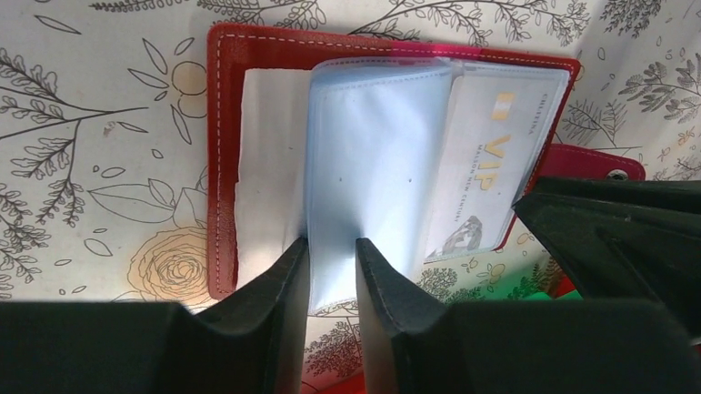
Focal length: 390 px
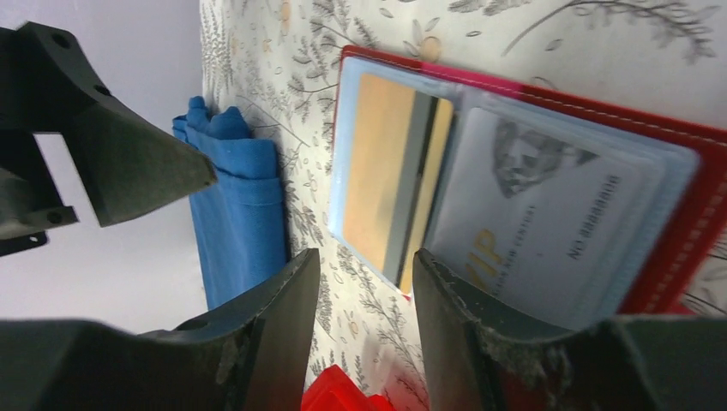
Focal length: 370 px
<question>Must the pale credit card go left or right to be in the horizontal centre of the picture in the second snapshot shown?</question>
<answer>left</answer>
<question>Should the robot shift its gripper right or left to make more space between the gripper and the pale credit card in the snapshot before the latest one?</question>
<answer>left</answer>
